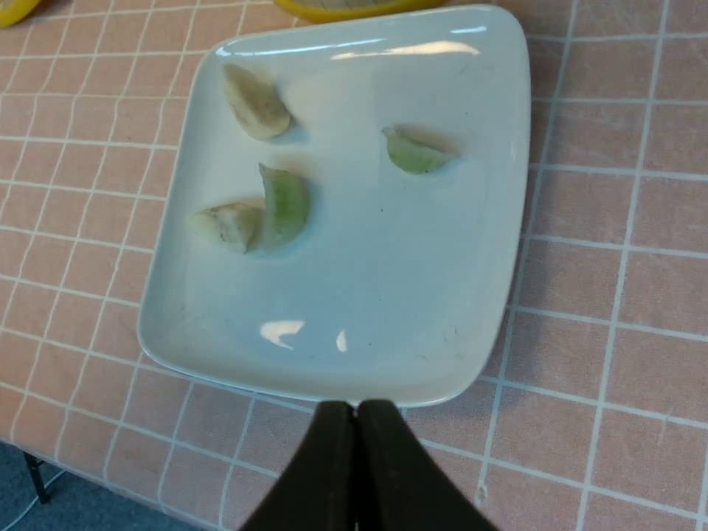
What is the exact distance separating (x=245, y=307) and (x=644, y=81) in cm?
25.6

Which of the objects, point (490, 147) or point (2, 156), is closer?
point (490, 147)

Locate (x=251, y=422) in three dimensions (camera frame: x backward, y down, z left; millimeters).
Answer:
(-396, 94, 61)

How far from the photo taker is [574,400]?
323 millimetres

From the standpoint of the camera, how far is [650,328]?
318 millimetres

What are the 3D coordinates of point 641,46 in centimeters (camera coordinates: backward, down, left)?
(-36.1, -11.5, -15.1)

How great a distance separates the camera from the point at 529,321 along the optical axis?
1.123 ft

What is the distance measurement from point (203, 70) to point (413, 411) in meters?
0.270

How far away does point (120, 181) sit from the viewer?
0.502 m

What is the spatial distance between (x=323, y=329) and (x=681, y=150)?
208mm

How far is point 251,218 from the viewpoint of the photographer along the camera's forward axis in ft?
1.341

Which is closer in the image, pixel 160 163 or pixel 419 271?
pixel 419 271

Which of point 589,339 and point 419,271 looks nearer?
point 589,339

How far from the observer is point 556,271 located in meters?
0.344

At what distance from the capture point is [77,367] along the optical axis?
46.9 centimetres

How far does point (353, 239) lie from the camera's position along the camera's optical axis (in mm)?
396

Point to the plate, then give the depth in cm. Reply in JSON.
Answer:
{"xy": [363, 295], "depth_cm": 38.3}

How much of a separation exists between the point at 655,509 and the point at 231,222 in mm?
269
